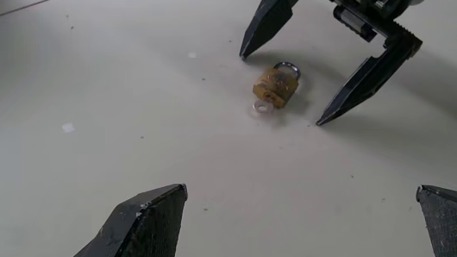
In the real world, how wide is the brass padlock?
[A] 0.5 inches [B] 1.0 inches
Answer: [B] 1.0 inches
